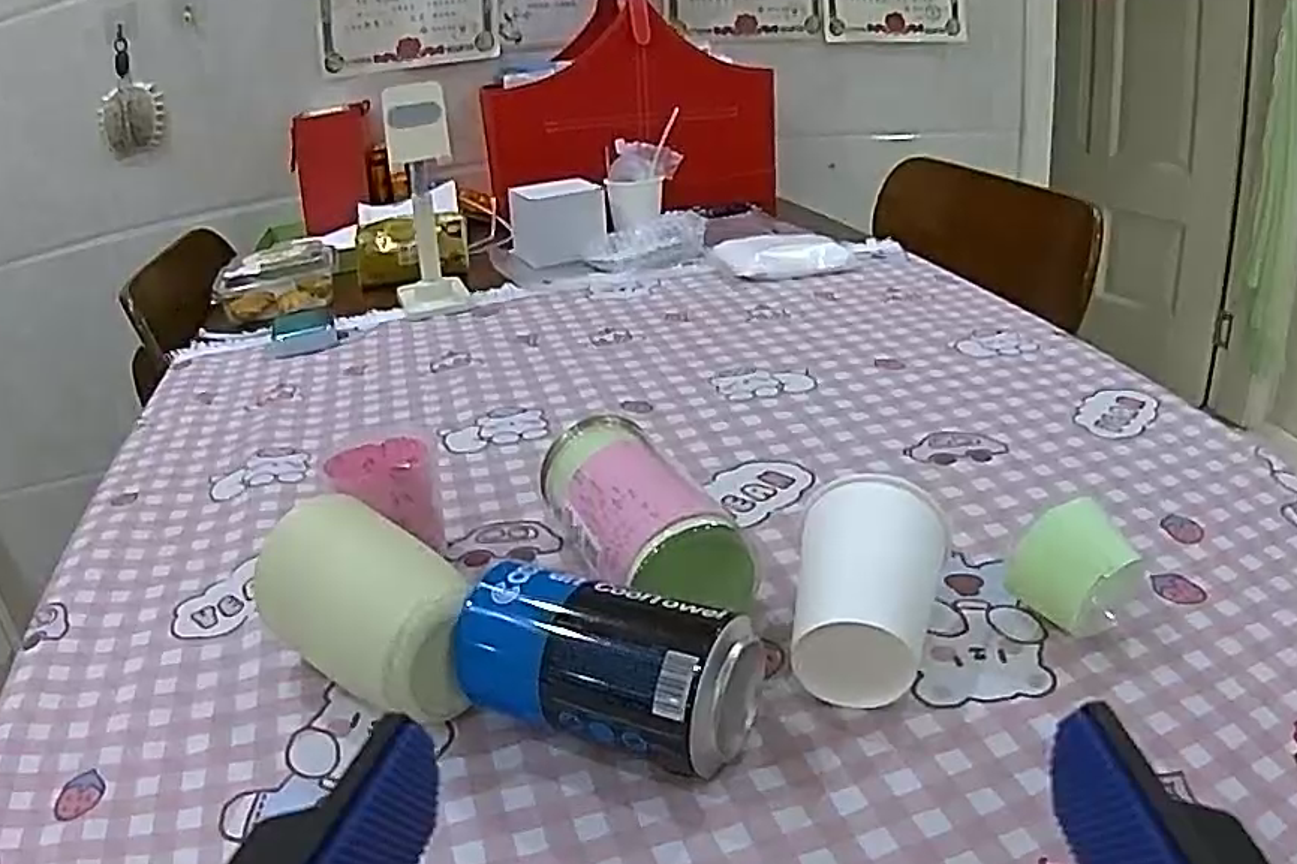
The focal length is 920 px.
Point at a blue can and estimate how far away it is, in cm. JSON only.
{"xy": [614, 673], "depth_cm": 33.3}
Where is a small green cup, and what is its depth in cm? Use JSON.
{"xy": [1073, 563], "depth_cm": 40.5}
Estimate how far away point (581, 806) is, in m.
0.343
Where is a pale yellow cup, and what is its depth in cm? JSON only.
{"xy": [358, 604], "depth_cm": 35.7}
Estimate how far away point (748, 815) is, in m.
0.339
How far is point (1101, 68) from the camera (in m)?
2.271
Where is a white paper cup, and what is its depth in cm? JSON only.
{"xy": [866, 592], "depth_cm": 37.8}
